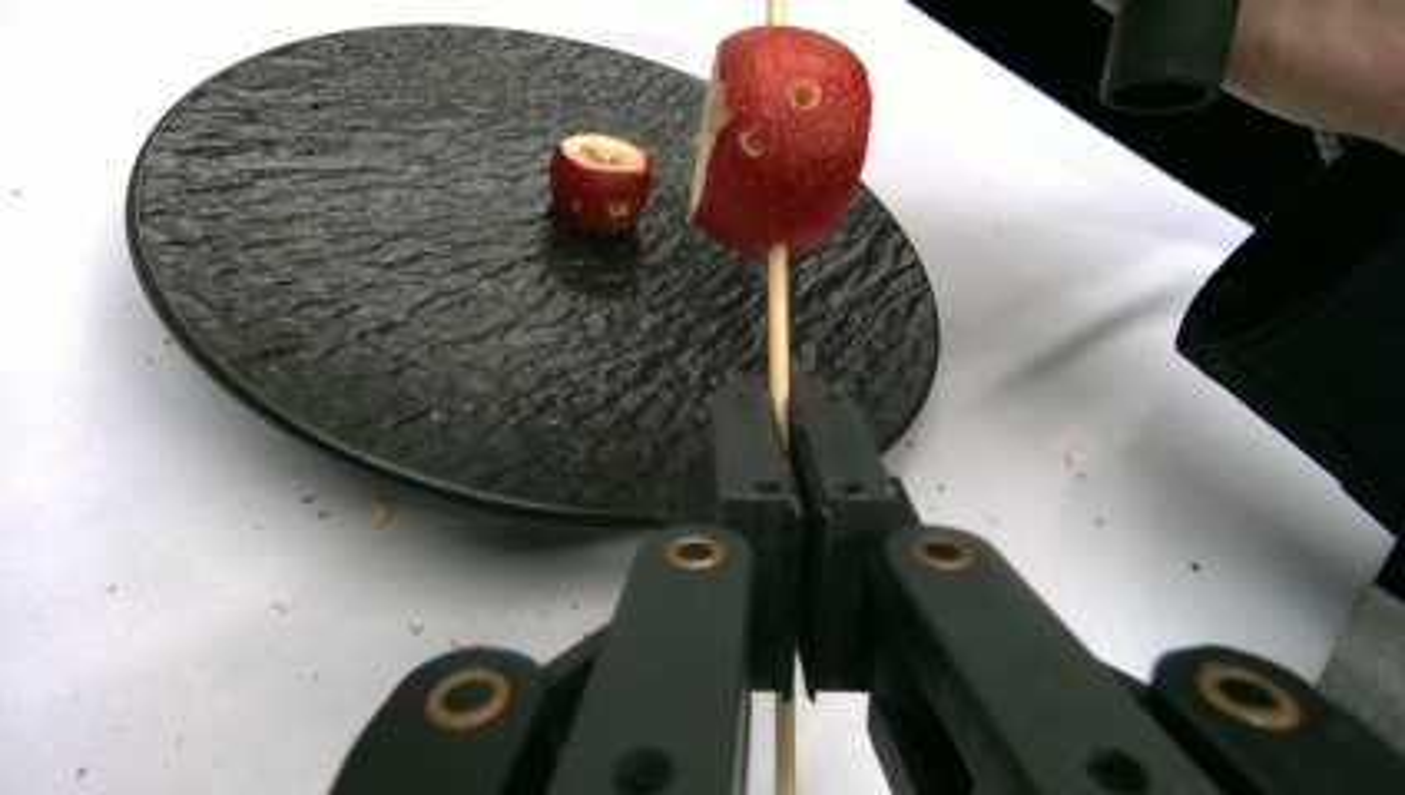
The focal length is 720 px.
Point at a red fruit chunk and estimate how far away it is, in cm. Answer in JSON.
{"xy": [786, 110], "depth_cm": 9.3}
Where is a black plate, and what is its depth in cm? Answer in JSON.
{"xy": [495, 352], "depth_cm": 16.7}
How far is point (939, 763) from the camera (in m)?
0.066
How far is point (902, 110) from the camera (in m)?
0.381
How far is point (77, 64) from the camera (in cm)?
21.2
